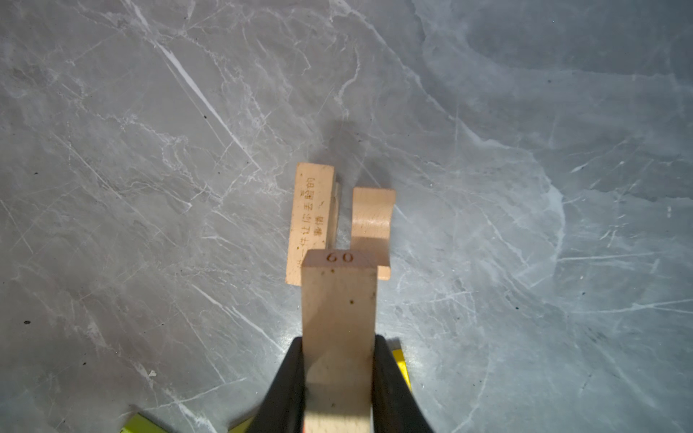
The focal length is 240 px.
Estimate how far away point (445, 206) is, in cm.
19.0
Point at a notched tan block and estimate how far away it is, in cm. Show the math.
Location: (374, 200)
Edges: (351, 232), (390, 234)
Apparent span = sqrt((390 - 351)^2 + (234 - 232)^2) = 39 px
Actual span ≈ 2.9 cm
Depth = focal length * actual span / apparent span = 240 * 2.9 / 39 = 17.8 cm
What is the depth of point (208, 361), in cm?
21.8
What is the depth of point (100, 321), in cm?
22.8
